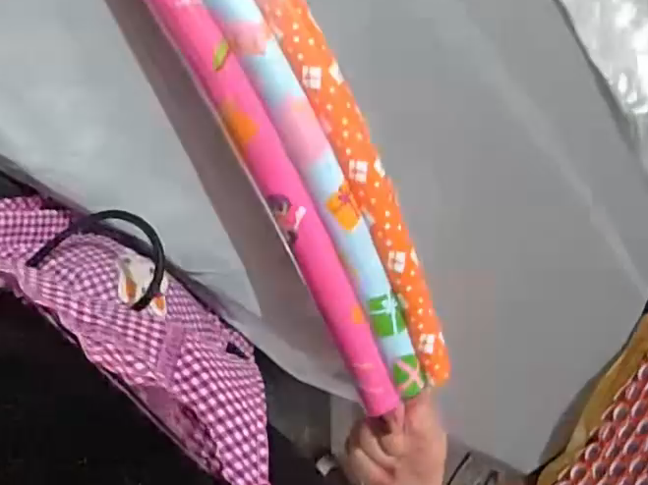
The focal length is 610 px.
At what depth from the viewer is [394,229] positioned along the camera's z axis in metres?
0.40

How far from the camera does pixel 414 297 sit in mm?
410

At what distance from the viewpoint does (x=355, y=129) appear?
378 mm

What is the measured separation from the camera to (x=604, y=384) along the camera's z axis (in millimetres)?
685

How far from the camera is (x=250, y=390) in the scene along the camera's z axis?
11.62 inches

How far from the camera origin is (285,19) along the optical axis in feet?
1.16
